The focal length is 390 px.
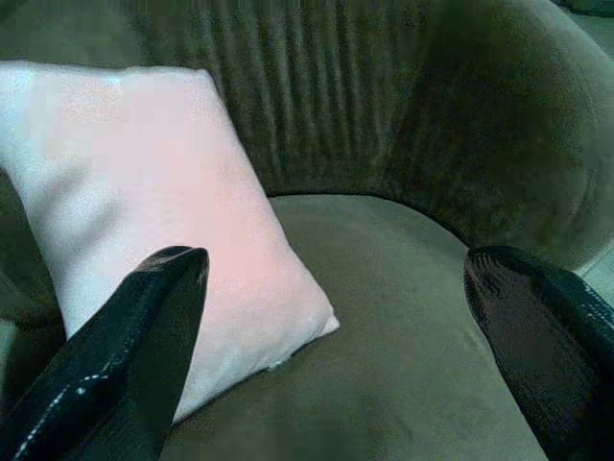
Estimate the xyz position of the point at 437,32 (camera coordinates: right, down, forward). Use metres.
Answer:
(0.183, -0.269, 0.537)

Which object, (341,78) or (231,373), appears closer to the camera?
(231,373)

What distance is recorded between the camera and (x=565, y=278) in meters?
0.075

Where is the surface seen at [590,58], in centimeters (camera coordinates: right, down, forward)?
(33.7, -20.0, 46.1)

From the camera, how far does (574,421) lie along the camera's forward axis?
67 mm

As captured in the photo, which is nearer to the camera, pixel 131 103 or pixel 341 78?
pixel 131 103

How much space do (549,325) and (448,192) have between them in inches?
21.68

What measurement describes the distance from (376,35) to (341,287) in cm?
36.1

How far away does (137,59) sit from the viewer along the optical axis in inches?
20.34

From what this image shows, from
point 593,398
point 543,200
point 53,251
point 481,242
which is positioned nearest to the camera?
point 593,398

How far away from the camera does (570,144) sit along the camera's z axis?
17.90 inches

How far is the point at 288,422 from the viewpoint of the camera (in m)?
0.397

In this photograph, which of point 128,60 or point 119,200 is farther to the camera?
point 128,60

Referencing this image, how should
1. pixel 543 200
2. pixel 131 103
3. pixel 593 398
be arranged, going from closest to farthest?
pixel 593 398
pixel 131 103
pixel 543 200

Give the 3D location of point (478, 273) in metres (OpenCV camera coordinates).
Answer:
(0.043, 0.011, 0.097)

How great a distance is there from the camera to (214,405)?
40.9 cm

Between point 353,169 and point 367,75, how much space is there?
0.149m

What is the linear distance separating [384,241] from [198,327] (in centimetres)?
51.9

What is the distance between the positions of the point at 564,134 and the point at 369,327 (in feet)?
1.059

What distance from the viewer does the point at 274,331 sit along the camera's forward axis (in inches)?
15.40

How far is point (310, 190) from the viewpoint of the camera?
67.3 centimetres

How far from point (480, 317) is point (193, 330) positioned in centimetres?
7.0

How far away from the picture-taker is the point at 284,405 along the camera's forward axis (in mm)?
408
